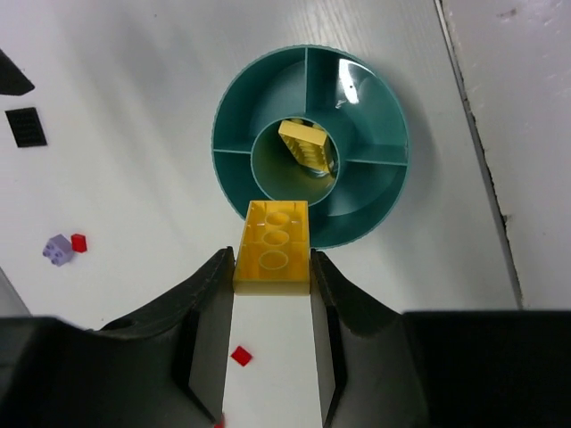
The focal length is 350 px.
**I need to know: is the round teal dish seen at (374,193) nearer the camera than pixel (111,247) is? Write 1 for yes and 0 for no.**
1

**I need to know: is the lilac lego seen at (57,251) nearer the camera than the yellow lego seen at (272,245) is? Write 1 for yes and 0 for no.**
0

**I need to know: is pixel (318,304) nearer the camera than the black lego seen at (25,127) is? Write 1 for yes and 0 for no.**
1

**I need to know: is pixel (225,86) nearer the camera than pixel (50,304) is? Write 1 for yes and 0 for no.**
1

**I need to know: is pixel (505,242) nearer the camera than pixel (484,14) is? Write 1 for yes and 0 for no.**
0

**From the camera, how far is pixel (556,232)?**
~30.3 cm

